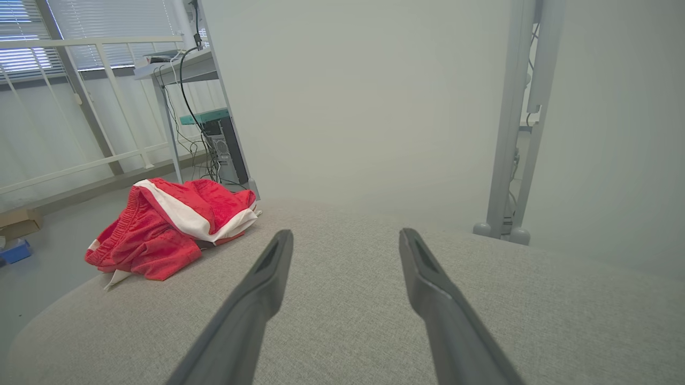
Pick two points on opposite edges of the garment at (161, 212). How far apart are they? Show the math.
Actual span ≈ 13.6 cm
Opposite edges: (143, 180), (190, 262)
Span in the image = √((190 − 143)² + (262 − 180)²) = 95 px
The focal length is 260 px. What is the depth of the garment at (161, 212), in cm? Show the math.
Depth = focal length × actual span / span in the image = 260 × 13.6 / 95 = 37.2 cm
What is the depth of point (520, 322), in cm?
22.7
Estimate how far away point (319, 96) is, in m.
0.782
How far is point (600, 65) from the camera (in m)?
0.409
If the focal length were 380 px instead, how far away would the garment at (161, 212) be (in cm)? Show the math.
Depth = focal length × actual span / span in the image = 380 × 13.6 / 95 = 54.4 cm
